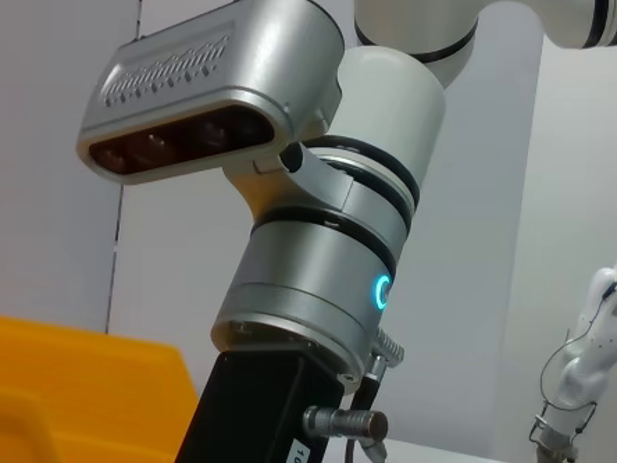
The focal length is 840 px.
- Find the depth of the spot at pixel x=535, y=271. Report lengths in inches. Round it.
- 100 inches
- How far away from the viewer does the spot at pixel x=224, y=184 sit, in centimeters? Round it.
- 86 centimeters
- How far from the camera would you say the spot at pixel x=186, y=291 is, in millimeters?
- 877 millimeters
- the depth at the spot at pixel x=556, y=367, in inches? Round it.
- 84 inches
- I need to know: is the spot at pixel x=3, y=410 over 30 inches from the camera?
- no
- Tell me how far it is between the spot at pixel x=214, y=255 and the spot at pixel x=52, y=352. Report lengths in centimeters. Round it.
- 37 centimeters
